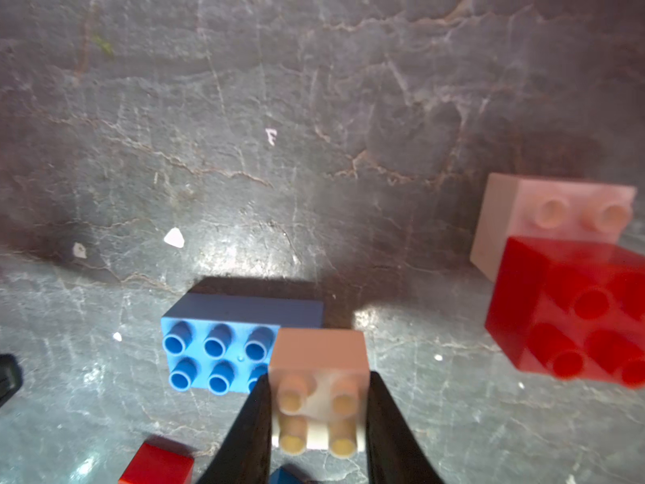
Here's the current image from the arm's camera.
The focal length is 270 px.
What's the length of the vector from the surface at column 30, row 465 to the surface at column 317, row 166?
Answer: 25.6 cm
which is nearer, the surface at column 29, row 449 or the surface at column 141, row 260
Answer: the surface at column 141, row 260
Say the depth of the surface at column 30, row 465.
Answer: 17.0 cm
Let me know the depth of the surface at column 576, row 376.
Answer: 7.4 cm
